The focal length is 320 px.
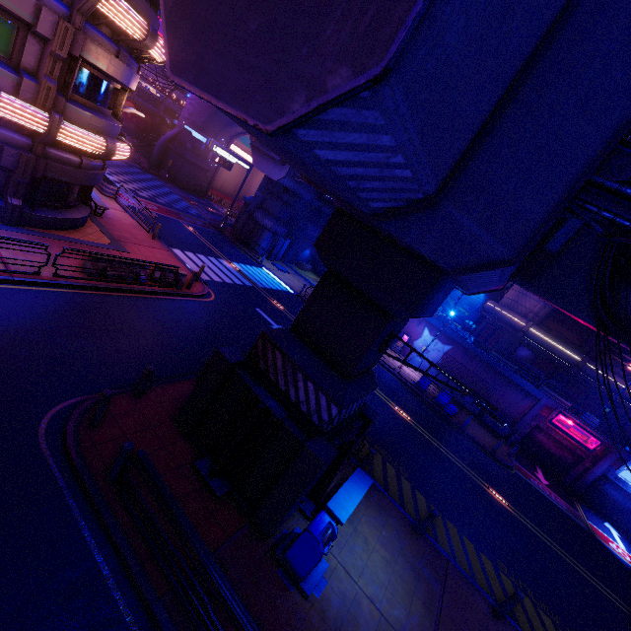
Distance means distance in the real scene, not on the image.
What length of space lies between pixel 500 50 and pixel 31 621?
391 inches

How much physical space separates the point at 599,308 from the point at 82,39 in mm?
18094

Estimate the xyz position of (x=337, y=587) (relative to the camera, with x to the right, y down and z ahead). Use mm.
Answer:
(532, 6511, 7562)

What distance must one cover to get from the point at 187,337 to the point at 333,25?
12594 mm

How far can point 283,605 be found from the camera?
6.59 m

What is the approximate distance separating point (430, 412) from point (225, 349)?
17.9 m

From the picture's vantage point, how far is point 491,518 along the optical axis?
47.5 ft

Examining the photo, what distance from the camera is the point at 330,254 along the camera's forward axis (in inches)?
295

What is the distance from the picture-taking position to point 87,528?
6.04 meters

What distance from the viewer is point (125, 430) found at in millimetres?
7980

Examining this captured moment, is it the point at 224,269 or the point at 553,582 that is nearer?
the point at 553,582

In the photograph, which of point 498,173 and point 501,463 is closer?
point 498,173

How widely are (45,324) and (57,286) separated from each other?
244cm

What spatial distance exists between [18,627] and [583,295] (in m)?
13.0

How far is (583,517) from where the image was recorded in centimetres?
2098

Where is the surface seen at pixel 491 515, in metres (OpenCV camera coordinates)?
(8.21, 9.31, 14.71)

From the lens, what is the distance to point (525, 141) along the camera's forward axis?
4.75 meters

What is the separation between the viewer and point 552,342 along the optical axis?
2886 centimetres

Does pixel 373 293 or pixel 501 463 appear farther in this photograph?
pixel 501 463

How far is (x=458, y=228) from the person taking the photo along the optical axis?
524cm

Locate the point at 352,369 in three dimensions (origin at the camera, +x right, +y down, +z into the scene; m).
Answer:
(0.91, 1.32, 7.73)

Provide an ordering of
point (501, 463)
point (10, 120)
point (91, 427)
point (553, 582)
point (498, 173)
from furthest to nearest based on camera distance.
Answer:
point (501, 463), point (553, 582), point (10, 120), point (91, 427), point (498, 173)

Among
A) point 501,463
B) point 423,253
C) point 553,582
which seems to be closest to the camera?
point 423,253
